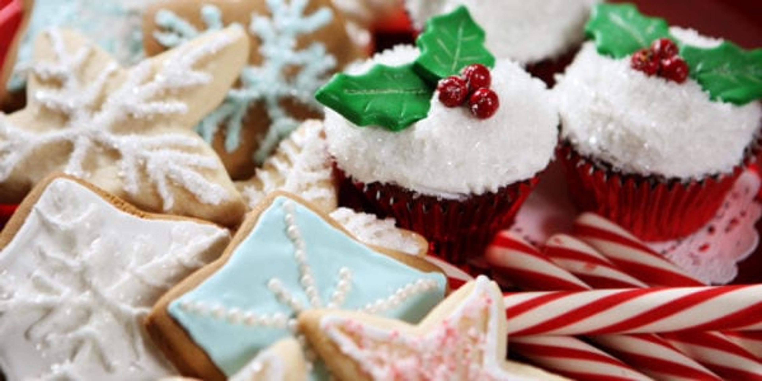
**Question:** Measured side to side, is the green fondant holly leaf at (379, 97) larger than 4 centimeters? (Y/N)
**Answer:** N.

**Question:** width of the red and white striped candy cane at (630, 252), in cm?
**Answer:** About 1.0 centimeters.

**Question:** I'm wondering whether the cupcake at (440, 138) is less wide than 3 centimeters. (Y/N)
**Answer:** N.

**Question:** how far apart the red foil cupcake liner at (440, 214) and the cupcake at (440, 138)
In cm, please.
**Answer:** About 2.9 centimeters.

**Question:** What is the length of the green fondant holly leaf at (379, 97) at its widest or tallest, whichever is longer, in cm?
**Answer:** About 3.2 centimeters.

